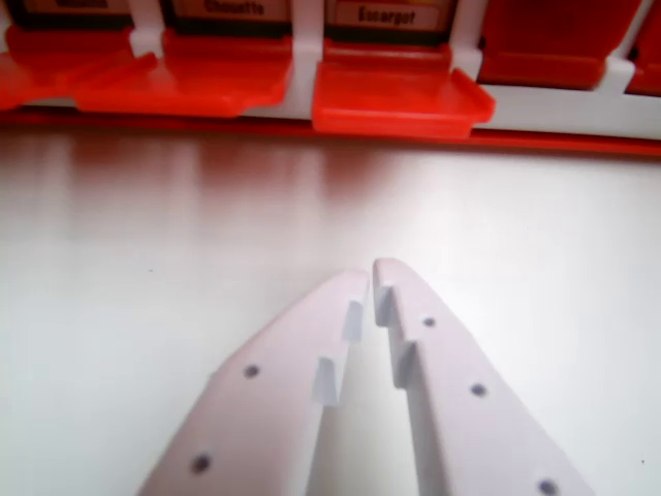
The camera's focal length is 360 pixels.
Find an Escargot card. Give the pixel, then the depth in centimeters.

(385, 16), 7 cm

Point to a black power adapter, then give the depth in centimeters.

No black power adapter visible.

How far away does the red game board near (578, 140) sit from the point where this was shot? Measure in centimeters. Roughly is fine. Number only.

9

